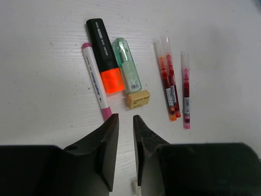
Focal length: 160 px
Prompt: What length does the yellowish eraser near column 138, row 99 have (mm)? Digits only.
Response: 36

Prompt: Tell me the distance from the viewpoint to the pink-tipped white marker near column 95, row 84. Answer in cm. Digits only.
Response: 21.8

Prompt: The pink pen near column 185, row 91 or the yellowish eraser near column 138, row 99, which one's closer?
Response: yellowish eraser

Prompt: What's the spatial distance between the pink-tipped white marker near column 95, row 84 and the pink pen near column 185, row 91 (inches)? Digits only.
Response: 6.6

